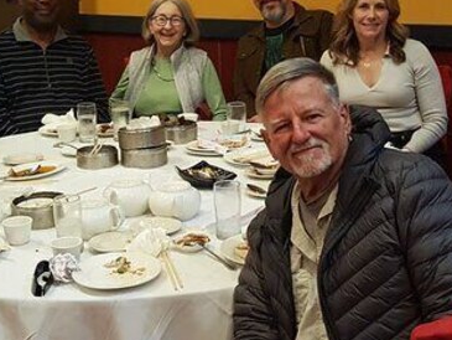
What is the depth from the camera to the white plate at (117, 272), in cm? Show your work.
Edges: (71, 275), (162, 268)
Real size across the line of sight ≈ 20.1 cm
Apparent size = √((162 - 71)² + (275 - 268)²) = 91 px
Focal length ≈ 800 px
Distance = focal length × real size / apparent size = 800 × 20.1 / 91 = 176.7 cm
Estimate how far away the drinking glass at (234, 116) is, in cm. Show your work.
Edges: (234, 101), (234, 134)
Real size across the line of sight ≈ 12.3 cm
Apparent size = 134 - 101 = 33 px
Distance = focal length × real size / apparent size = 800 × 12.3 / 33 = 298.2 cm
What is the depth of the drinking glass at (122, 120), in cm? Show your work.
Edges: (113, 101), (117, 139)
Real size across the line of sight ≈ 14.4 cm
Apparent size = √((117 - 113)² + (139 - 101)²) = 38 px
Distance = focal length × real size / apparent size = 800 × 14.4 / 38 = 303.2 cm
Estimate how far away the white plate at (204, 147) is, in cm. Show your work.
Edges: (184, 146), (223, 151)
Real size across the line of sight ≈ 13.2 cm
Apparent size = √((223 - 184)² + (151 - 146)²) = 39 px
Distance = focal length × real size / apparent size = 800 × 13.2 / 39 = 270.8 cm
